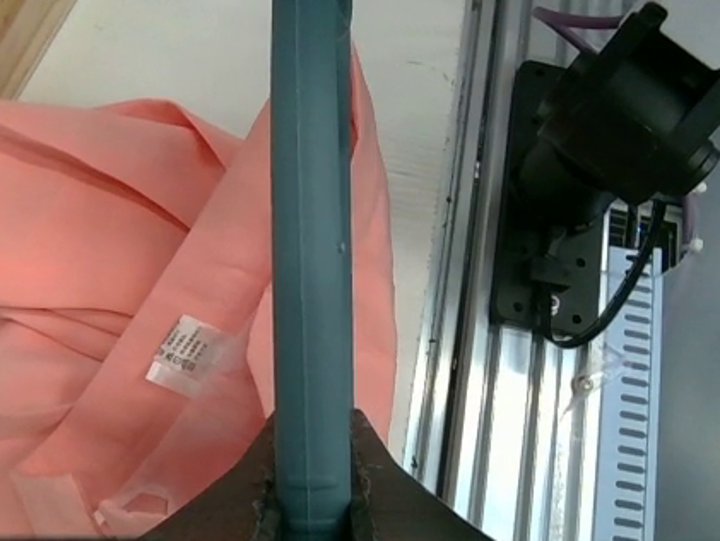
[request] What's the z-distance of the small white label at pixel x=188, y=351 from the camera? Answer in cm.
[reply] Approximately 34.3 centimetres
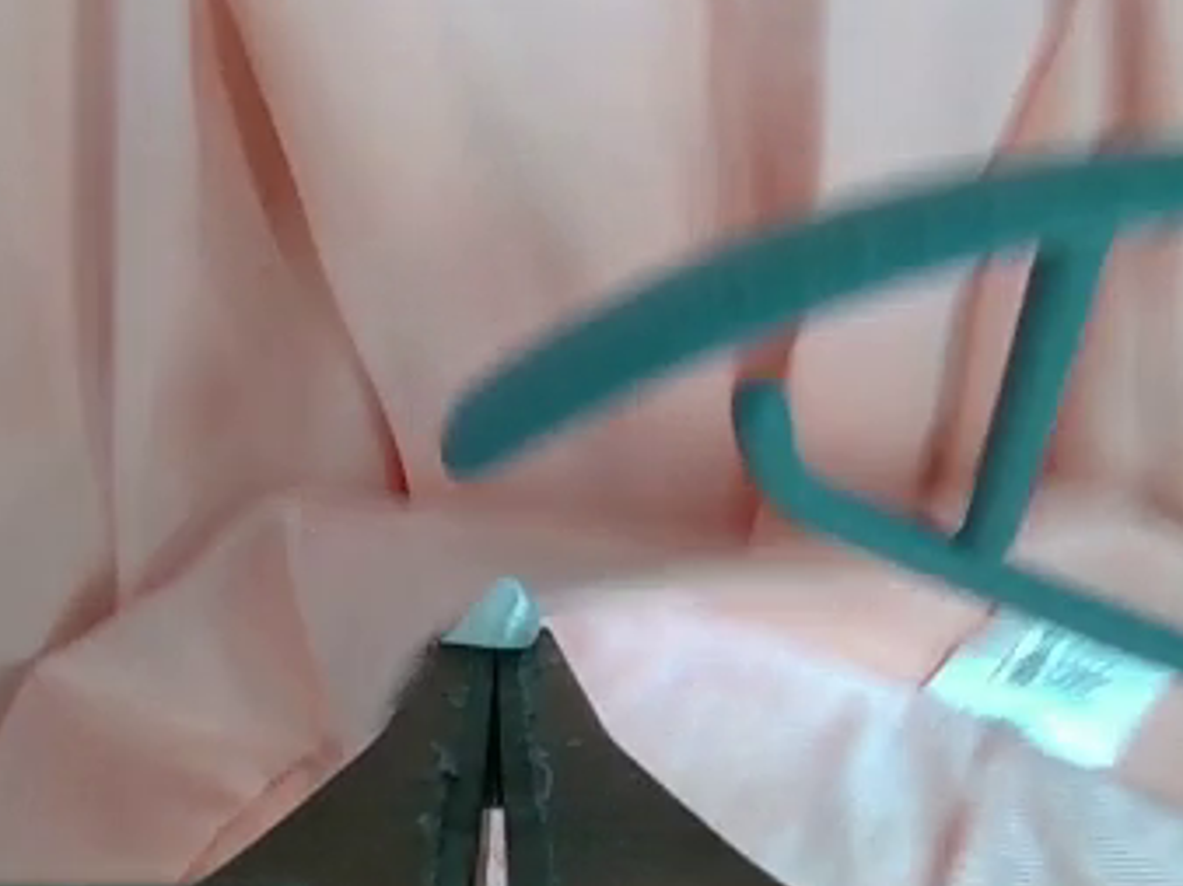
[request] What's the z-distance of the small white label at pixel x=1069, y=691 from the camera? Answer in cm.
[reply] Approximately 26.1 centimetres
